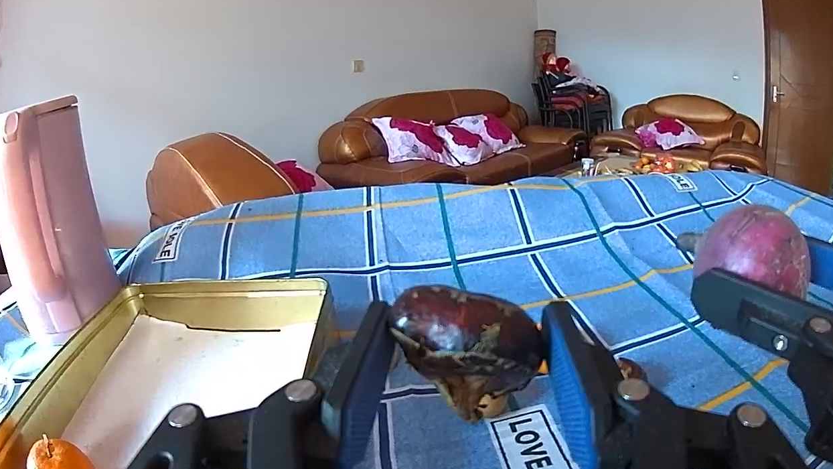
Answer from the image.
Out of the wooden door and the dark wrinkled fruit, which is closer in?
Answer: The closer one is the dark wrinkled fruit.
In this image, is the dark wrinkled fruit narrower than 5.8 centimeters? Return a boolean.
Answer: true
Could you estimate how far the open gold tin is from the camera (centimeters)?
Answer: The open gold tin sits about 26.5 centimeters away.
